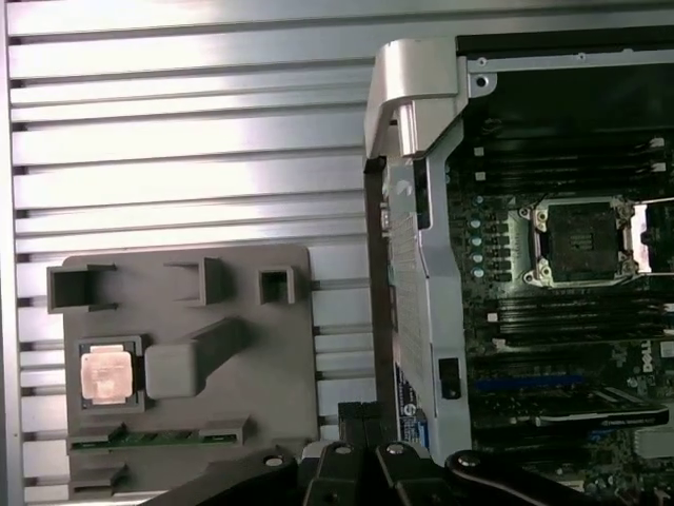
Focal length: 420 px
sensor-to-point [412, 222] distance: 0.228 meters
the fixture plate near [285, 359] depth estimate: 0.365 meters
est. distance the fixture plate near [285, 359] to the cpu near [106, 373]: 0.150 meters
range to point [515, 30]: 0.380 meters
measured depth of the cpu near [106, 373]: 0.348 meters
